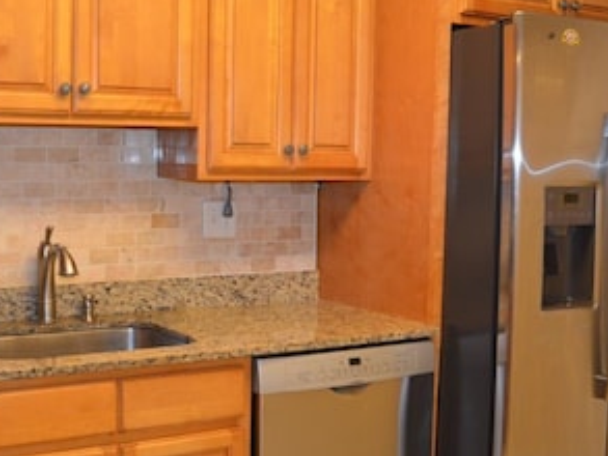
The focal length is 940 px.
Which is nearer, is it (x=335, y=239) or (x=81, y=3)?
(x=81, y=3)

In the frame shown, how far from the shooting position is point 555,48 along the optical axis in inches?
106

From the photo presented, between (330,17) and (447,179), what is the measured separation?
2.02ft

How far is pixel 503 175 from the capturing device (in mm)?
2681

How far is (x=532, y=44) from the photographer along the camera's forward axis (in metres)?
2.66

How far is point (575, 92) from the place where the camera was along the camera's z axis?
2748mm

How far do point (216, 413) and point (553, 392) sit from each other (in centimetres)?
99

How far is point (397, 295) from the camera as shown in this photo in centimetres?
299

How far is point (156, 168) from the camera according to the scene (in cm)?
301

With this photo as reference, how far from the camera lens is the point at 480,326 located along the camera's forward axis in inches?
109

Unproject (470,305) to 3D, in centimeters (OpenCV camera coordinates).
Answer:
(48, 23, 280)

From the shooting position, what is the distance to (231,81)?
2.77 meters

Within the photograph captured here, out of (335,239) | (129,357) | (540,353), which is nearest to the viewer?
(129,357)

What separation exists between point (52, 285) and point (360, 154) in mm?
1051

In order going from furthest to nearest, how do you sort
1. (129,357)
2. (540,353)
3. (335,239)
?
(335,239), (540,353), (129,357)

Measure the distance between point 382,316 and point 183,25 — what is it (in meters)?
1.10

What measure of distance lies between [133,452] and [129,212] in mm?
882

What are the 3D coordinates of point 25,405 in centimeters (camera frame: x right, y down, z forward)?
(-67, 43, 220)

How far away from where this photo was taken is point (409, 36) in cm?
291

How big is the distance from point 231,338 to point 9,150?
88cm

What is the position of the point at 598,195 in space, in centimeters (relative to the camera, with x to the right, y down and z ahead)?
(84, -9, 282)

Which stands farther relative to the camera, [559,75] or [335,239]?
[335,239]

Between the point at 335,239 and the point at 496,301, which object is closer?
the point at 496,301
